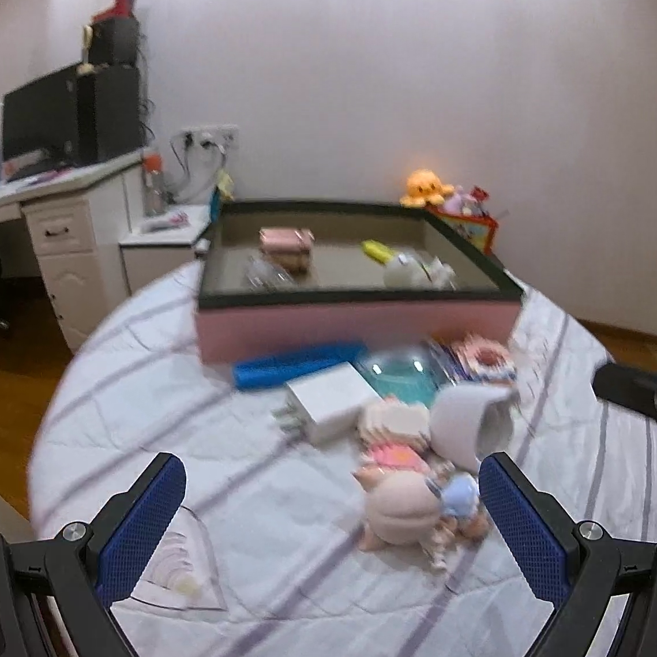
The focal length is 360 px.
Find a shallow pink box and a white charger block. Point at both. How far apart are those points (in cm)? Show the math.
Shallow pink box: pixel (342, 300), depth ≈ 25.0 cm
White charger block: pixel (326, 401), depth ≈ 21.6 cm
Difference in the image plane ≈ 6.8 cm
Depth difference = 25.0 - 21.6 = 3.4 cm
Straight-line distance = √(difference in the image plane² + depth difference²) = √(6.8² + 3.4²) = 7.6 cm
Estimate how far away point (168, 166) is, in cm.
122.4
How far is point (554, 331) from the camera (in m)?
0.342
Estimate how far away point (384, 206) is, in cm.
44.0
